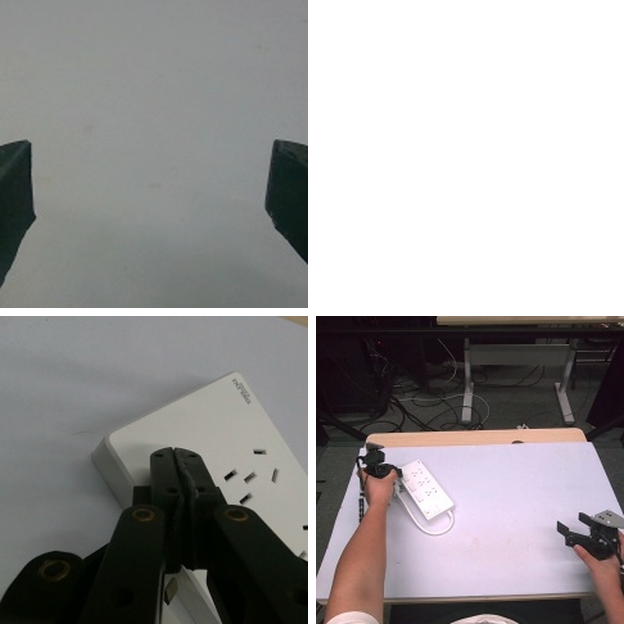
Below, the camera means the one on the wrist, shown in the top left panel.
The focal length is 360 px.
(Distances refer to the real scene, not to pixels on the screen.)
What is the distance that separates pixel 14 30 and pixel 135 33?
117mm

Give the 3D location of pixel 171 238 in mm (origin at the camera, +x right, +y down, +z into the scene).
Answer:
(7, 36, 156)

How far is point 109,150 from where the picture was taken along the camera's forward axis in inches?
7.66

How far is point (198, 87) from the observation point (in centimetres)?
22.8

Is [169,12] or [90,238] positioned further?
[169,12]

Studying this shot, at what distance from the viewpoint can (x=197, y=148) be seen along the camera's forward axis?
19.1cm

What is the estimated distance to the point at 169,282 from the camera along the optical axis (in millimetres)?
142

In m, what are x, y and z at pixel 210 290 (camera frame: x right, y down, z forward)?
(0.021, 0.052, 0.139)

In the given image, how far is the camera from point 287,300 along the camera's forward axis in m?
0.14

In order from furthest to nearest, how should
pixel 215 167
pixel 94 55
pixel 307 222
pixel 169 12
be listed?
pixel 169 12
pixel 94 55
pixel 215 167
pixel 307 222

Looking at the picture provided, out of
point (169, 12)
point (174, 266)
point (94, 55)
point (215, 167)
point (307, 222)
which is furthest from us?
point (169, 12)

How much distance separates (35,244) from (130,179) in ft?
0.18

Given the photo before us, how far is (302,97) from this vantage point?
21.5cm

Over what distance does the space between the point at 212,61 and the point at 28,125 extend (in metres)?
0.13

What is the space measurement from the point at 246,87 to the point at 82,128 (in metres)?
0.10

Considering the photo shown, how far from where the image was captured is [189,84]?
230 mm

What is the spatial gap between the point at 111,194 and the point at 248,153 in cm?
7.2

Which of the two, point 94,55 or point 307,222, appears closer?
point 307,222

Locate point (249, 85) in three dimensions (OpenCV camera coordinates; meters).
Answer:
(0.058, -0.042, 0.225)

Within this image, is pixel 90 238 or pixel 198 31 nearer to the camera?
pixel 90 238

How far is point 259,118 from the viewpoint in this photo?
0.671 ft

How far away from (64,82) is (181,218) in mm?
135

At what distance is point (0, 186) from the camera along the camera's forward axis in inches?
2.89
